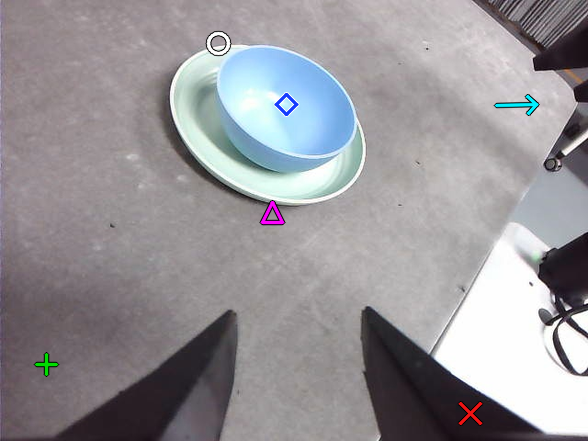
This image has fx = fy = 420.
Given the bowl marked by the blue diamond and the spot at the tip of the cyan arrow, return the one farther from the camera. the spot at the tip of the cyan arrow
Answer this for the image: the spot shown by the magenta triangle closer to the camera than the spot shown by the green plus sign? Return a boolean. false
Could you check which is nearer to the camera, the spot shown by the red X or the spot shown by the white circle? the spot shown by the red X
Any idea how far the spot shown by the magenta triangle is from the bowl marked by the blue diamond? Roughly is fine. 0.13 metres
